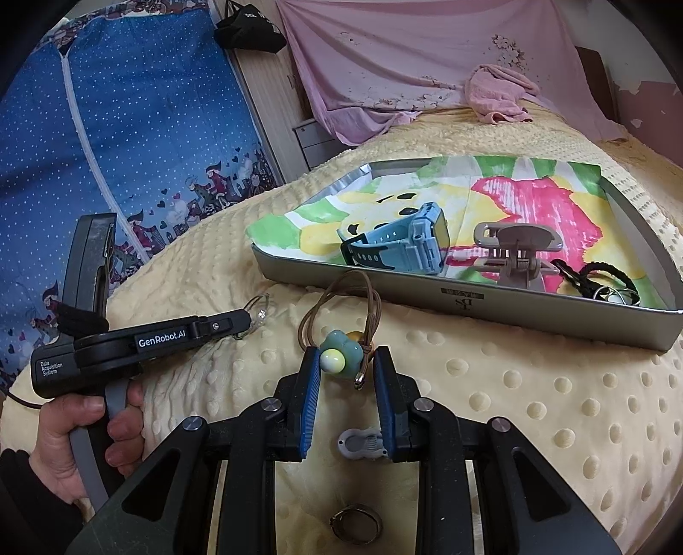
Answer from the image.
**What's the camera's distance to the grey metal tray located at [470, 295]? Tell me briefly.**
Along the camera's viewing axis, the grey metal tray located at [470, 295] is 12.5cm out.

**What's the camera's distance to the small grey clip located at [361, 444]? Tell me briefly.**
Along the camera's viewing axis, the small grey clip located at [361, 444] is 9.7cm out.

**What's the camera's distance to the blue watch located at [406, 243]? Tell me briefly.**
Along the camera's viewing axis, the blue watch located at [406, 243] is 16.1cm out.

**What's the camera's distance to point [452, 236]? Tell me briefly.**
Along the camera's viewing axis, point [452, 236] is 21.3cm out.

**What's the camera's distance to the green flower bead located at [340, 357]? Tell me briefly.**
Along the camera's viewing axis, the green flower bead located at [340, 357] is 11.3cm out.

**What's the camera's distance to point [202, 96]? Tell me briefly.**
Along the camera's viewing axis, point [202, 96] is 72.8cm out.

